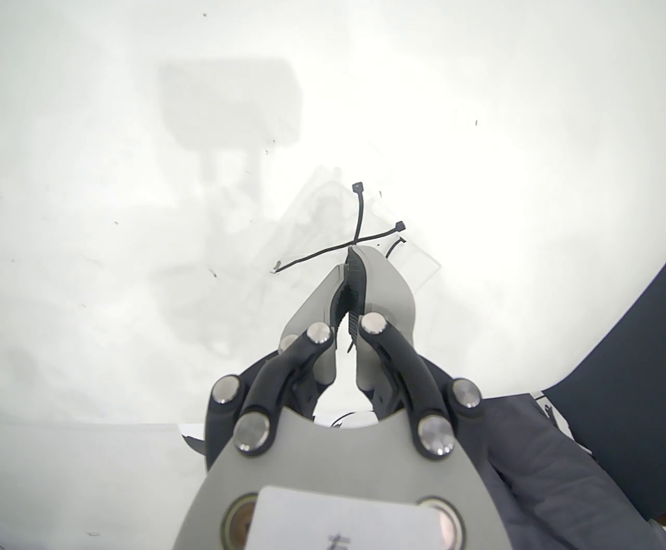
### At what distance from the camera does the spot at pixel [287, 113] appear?
[A] 5.3 inches [B] 3.1 inches [C] 9.2 inches
A

### Which sits further from the lens, the spot at pixel [524, 370] or the spot at pixel [598, 251]?
[A] the spot at pixel [598, 251] [B] the spot at pixel [524, 370]
B

### Does the spot at pixel [325, 224] fall at a range of less than 4 inches from the camera?
[A] No [B] Yes
A

### Estimate the distance that separates the spot at pixel [477, 115] and the spot at pixel [477, 303].
[A] 14.9 inches [B] 3.2 inches [C] 32.3 inches [D] 6.9 inches
D

### Find the distance between the spot at pixel [435, 95] and the camera.
[A] 23.7 inches [B] 5.8 inches [C] 47.9 inches [D] 11.7 inches
B

### How far is the spot at pixel [477, 115] from me, looking through this camera?
[A] 6.2 inches [B] 10.2 inches [C] 2.3 inches [D] 3.8 inches
A

### How far are the spot at pixel [325, 224] and the spot at pixel [435, 95] from each other?
[A] 4.0 inches [B] 2.0 inches
A

